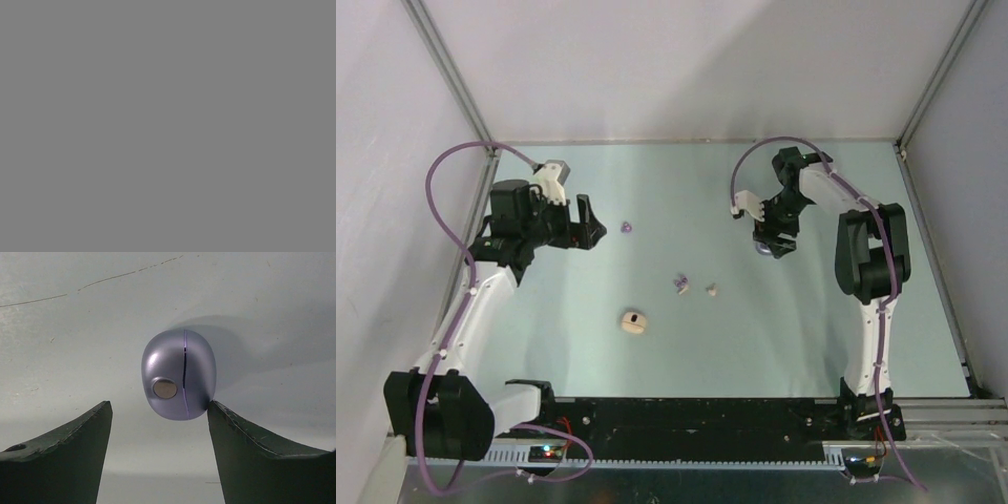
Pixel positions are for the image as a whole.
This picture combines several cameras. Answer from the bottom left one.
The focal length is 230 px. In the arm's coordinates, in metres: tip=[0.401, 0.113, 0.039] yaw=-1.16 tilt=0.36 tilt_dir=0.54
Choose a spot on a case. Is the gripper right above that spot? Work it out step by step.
Case: at (179, 374)
Spot straight below the gripper: (159, 404)
Offset right in the image: about 0.012 m
Offset up in the image: about 0.025 m
Image right, in the arm's axes = (cos(yaw), sin(yaw)) = (cos(-1.16), sin(-1.16)) = (0.399, -0.917)
Image up, in the arm's axes = (-sin(yaw), cos(yaw)) = (0.917, 0.399)
Move = offset right * image right + offset up * image up = 0.012 * (0.399, -0.917) + 0.025 * (0.917, 0.399) = (0.028, -0.001) m
Goal = tip + move = (0.401, 0.113) + (0.028, -0.001) = (0.429, 0.112) m
Length of the move = sqrt(0.028^2 + (-0.001)^2) = 0.028 m
Lined up (within 0.02 m)? 0.028 >= 0.02, so no
